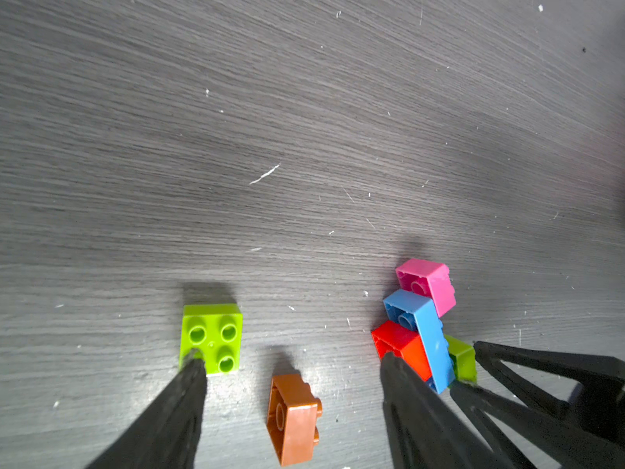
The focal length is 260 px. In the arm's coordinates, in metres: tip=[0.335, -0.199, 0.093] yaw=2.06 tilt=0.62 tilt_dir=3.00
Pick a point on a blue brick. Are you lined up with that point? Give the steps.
Blue brick: at (410, 310)
Where the gripper would land if lowered straight down: (242, 315)
Offset right in the image ≈ 0.109 m
Offset up in the image ≈ -0.001 m
Image right, in the arm's axes = (cos(yaw), sin(yaw)) = (cos(2.06), sin(2.06)) = (-0.470, 0.883)
Image up, in the arm's axes = (-sin(yaw), cos(yaw)) = (-0.883, -0.470)
Move = offset right · image right + offset up · image up = 0.109 · (-0.470, 0.883) + (-0.001) · (-0.883, -0.470) = (-0.050, 0.097) m
Goal = tip + move = (0.335, -0.199) + (-0.050, 0.097) = (0.285, -0.102) m
Length of the move = √((-0.050)² + 0.097²) = 0.109 m
Lined up (within 0.02 m)? 0.109 ≥ 0.02, so no
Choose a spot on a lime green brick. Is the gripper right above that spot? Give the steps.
Lime green brick: at (212, 323)
Where the gripper would land if lowered straight down: (242, 315)
Offset right in the image ≈ -0.020 m
Offset up in the image ≈ 0.004 m
Image right, in the arm's axes = (cos(yaw), sin(yaw)) = (cos(2.06), sin(2.06)) = (-0.470, 0.883)
Image up, in the arm's axes = (-sin(yaw), cos(yaw)) = (-0.883, -0.470)
Move = offset right · image right + offset up · image up = -0.020 · (-0.470, 0.883) + 0.004 · (-0.883, -0.470) = (0.006, -0.020) m
Goal = tip + move = (0.335, -0.199) + (0.006, -0.020) = (0.341, -0.219) m
Length of the move = √(0.006² + (-0.020)²) = 0.021 m
Lined up (within 0.02 m)? 0.021 ≥ 0.02, so no
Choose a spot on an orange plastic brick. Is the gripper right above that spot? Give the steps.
Orange plastic brick: at (295, 409)
Where the gripper would land if lowered straight down: (242, 315)
Offset right in the image ≈ 0.022 m
Offset up in the image ≈ -0.041 m
Image right, in the arm's axes = (cos(yaw), sin(yaw)) = (cos(2.06), sin(2.06)) = (-0.470, 0.883)
Image up, in the arm's axes = (-sin(yaw), cos(yaw)) = (-0.883, -0.470)
Move = offset right · image right + offset up · image up = 0.022 · (-0.470, 0.883) + (-0.041) · (-0.883, -0.470) = (0.026, 0.039) m
Goal = tip + move = (0.335, -0.199) + (0.026, 0.039) = (0.361, -0.160) m
Length of the move = √(0.026² + 0.039²) = 0.047 m
Lined up (within 0.02 m)? 0.047 ≥ 0.02, so no
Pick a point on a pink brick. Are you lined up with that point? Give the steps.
Pink brick: at (423, 276)
Where the gripper would land if lowered straight down: (242, 315)
Offset right in the image ≈ 0.124 m
Offset up in the image ≈ 0.019 m
Image right, in the arm's axes = (cos(yaw), sin(yaw)) = (cos(2.06), sin(2.06)) = (-0.470, 0.883)
Image up, in the arm's axes = (-sin(yaw), cos(yaw)) = (-0.883, -0.470)
Move = offset right · image right + offset up · image up = 0.124 · (-0.470, 0.883) + 0.019 · (-0.883, -0.470) = (-0.075, 0.101) m
Goal = tip + move = (0.335, -0.199) + (-0.075, 0.101) = (0.260, -0.098) m
Length of the move = √((-0.075)² + 0.101²) = 0.126 m
Lined up (within 0.02 m)? 0.126 ≥ 0.02, so no
